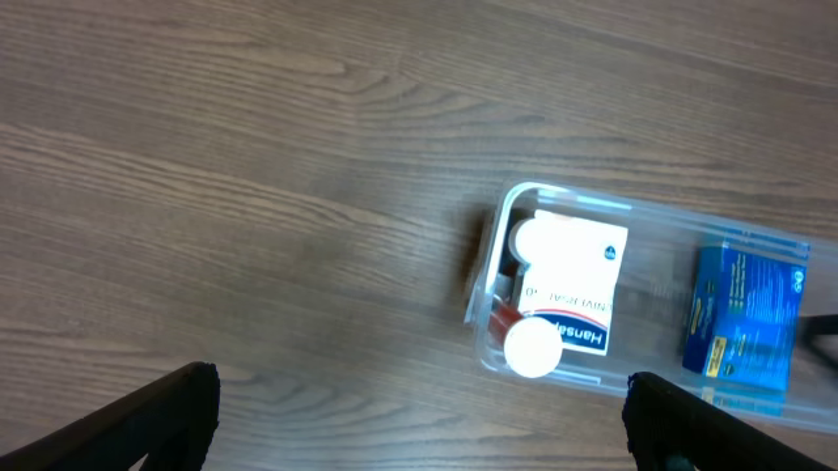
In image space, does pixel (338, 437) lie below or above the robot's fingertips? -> In the image, pixel (338, 437) is below the robot's fingertips.
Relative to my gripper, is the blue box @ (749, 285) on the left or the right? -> I'm going with right.
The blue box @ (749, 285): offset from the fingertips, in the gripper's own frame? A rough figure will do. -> The gripper should go 11 inches right, 5 inches down and 9 inches forward.
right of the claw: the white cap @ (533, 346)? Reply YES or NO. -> YES
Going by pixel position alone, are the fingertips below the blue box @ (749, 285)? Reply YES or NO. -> YES.
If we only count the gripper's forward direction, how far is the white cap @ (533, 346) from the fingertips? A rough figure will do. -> Looks like 5 inches.
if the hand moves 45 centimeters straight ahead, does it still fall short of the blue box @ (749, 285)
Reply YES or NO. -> NO
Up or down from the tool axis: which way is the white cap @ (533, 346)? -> Go down.
